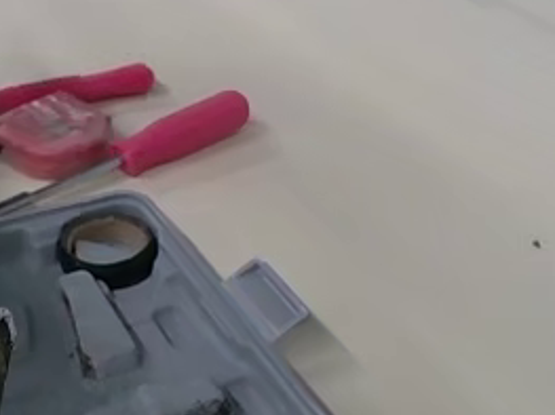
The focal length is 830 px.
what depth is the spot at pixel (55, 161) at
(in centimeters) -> 42.6 cm.
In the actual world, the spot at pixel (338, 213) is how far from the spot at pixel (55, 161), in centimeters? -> 14.8 cm.
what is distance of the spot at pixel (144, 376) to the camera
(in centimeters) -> 30.8 cm.
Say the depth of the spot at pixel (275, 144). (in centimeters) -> 48.8 cm.
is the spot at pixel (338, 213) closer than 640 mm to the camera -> Yes.
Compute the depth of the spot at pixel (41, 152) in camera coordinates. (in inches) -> 16.7 in.
